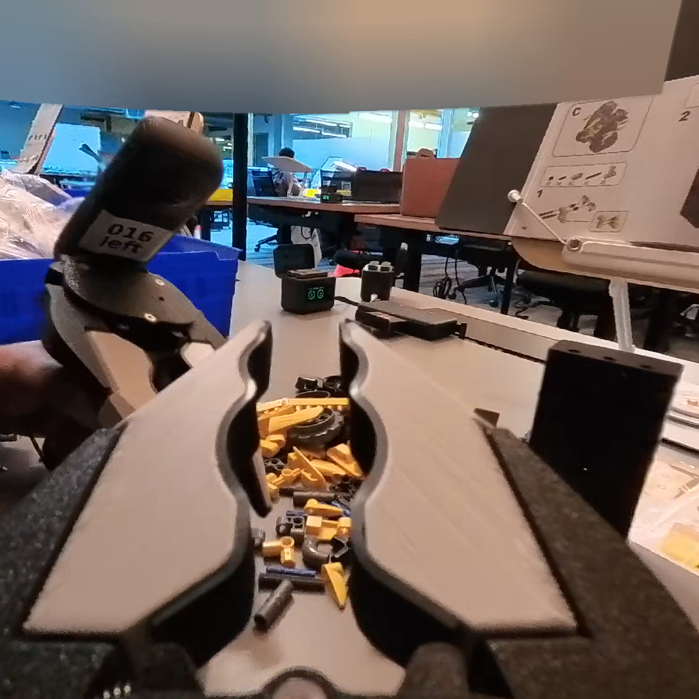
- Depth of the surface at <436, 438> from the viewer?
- 9.4 centimetres
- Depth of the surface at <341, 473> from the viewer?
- 32.5 centimetres
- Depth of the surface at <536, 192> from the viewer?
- 49.0 centimetres
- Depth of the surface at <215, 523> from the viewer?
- 7.4 centimetres
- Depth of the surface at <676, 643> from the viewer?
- 6.3 centimetres
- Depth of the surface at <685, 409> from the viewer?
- 46.6 centimetres
